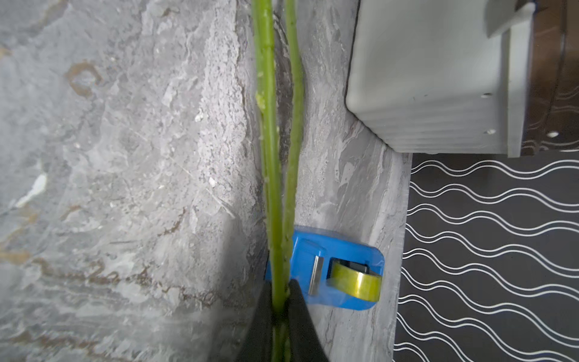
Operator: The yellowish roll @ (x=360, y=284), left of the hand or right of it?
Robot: right
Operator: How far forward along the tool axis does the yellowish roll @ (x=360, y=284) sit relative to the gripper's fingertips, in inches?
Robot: 1.9 in
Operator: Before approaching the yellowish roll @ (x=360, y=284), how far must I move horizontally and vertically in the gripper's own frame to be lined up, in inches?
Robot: 2.5 in right and 2.3 in down
